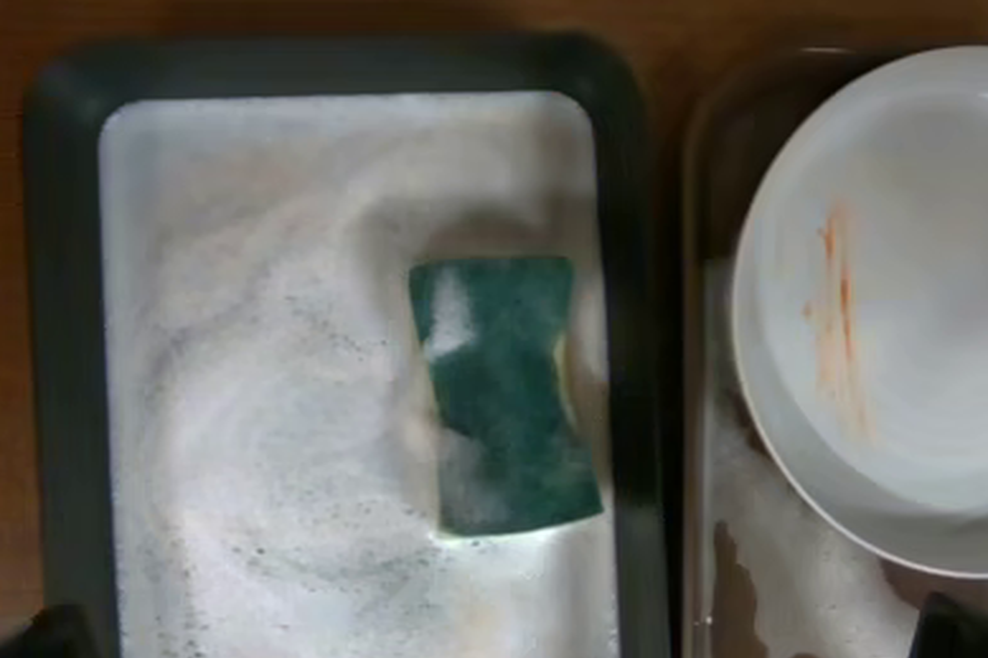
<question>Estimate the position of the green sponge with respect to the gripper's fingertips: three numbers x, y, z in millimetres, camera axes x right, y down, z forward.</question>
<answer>(-6, -50, 167)</answer>
